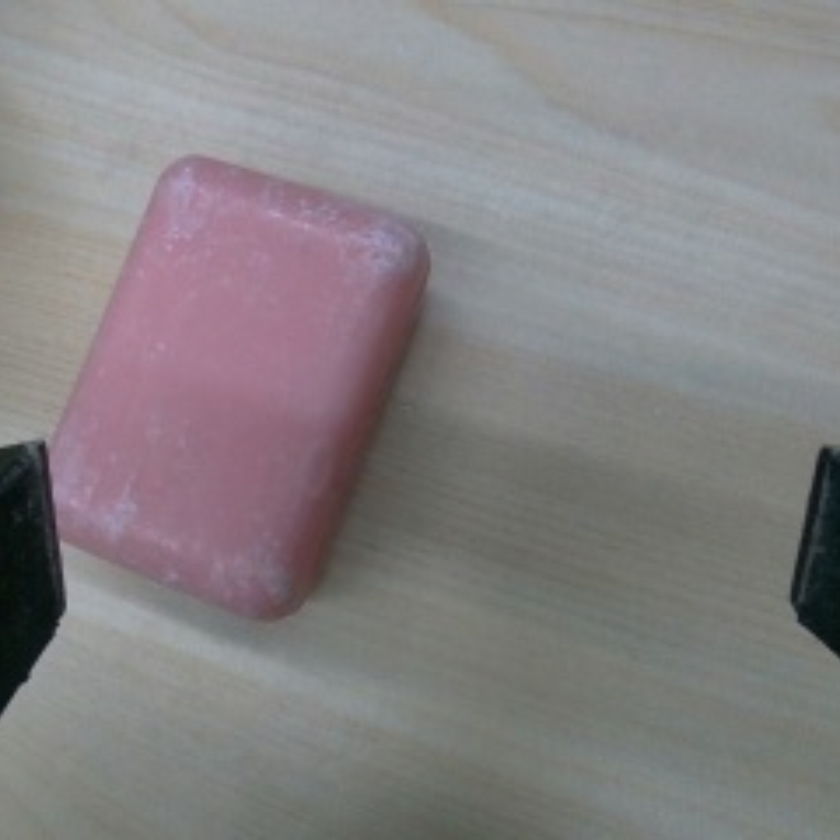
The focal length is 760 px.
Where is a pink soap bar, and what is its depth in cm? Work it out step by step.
Pixel: (232, 383)
Endpoints: (159, 578), (310, 190)
Size in pixels = sqrt((310 - 159)^2 + (578 - 190)^2) = 416 px
Real size: about 7.3 cm
Depth = focal length * real size / size in pixels = 760 * 7.3 / 416 = 13.3 cm
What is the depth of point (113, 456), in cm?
13.4
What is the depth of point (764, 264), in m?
0.15
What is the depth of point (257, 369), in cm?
13.2
